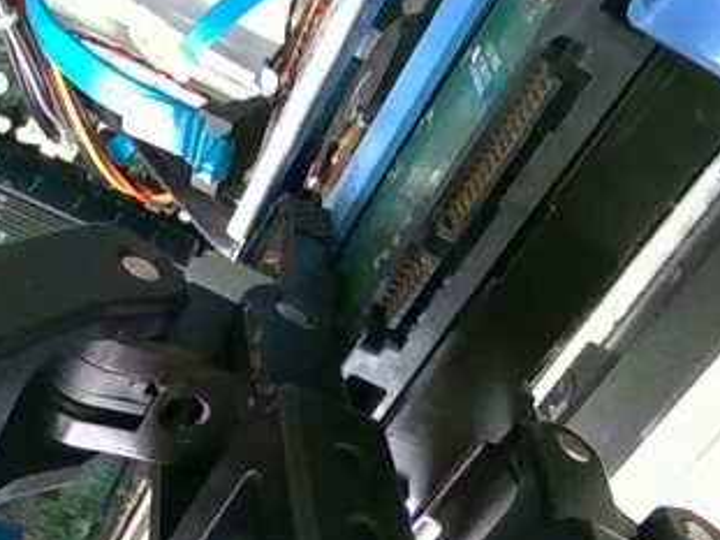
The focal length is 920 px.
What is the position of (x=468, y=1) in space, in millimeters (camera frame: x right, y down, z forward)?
(16, -39, 140)

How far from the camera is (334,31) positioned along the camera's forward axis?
7.73 inches

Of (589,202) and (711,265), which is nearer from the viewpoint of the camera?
(589,202)

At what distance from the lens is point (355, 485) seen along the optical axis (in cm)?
8.5

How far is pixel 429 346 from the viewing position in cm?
13.4

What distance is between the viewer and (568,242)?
5.06 inches

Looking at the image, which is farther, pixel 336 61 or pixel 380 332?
pixel 336 61

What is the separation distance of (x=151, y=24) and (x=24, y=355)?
21.1cm

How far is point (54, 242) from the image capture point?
10.4 centimetres

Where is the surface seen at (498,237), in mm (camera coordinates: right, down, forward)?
(19, -4, 129)

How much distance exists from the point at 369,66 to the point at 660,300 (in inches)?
3.07

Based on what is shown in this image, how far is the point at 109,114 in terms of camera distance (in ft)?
0.944

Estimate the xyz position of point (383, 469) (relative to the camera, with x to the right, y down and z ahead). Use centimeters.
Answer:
(0.2, 2.0, 9.1)

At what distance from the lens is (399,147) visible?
0.495ft

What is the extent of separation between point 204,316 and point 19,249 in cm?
2.5

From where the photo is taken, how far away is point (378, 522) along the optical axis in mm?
82

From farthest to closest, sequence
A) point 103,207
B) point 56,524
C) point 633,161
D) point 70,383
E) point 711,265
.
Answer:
point 56,524, point 103,207, point 711,265, point 633,161, point 70,383

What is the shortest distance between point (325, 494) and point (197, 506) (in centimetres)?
2.6

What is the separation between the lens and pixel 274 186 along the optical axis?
0.686 ft

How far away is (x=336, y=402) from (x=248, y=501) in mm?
20

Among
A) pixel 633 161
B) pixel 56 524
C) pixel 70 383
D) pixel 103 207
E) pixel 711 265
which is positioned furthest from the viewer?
pixel 56 524

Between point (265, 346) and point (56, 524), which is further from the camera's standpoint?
point (56, 524)
